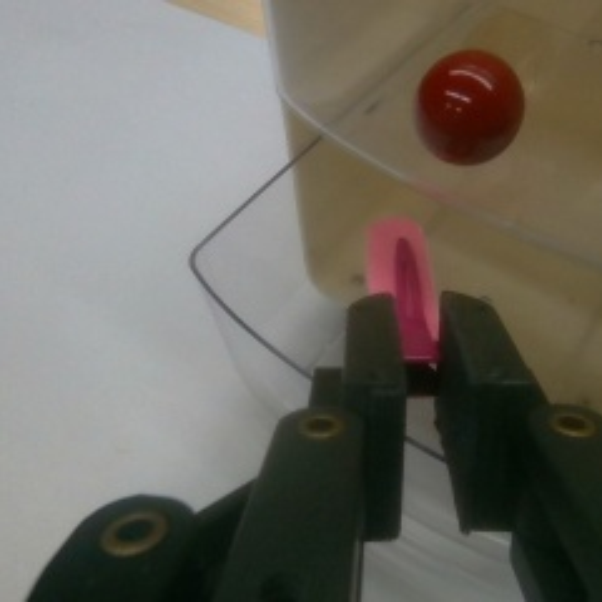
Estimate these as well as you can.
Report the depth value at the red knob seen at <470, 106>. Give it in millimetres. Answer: roughly 83 mm
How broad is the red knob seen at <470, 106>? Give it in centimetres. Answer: roughly 1.7 cm
